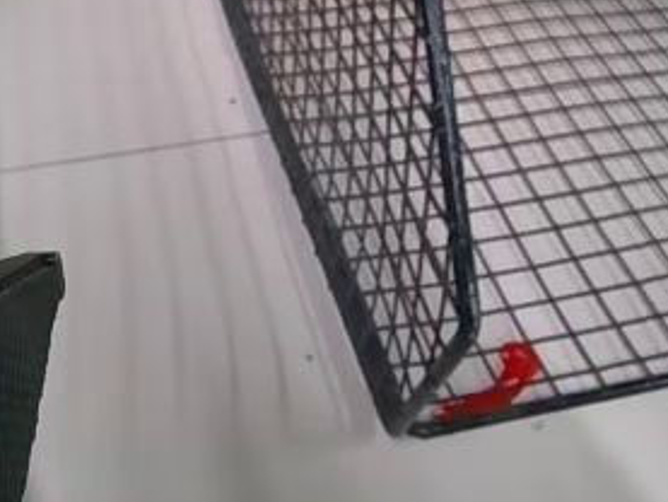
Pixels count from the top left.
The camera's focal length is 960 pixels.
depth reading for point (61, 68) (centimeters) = 32.9
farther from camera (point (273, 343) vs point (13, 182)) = point (13, 182)
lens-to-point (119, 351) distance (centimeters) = 24.6
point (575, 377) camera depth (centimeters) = 24.4
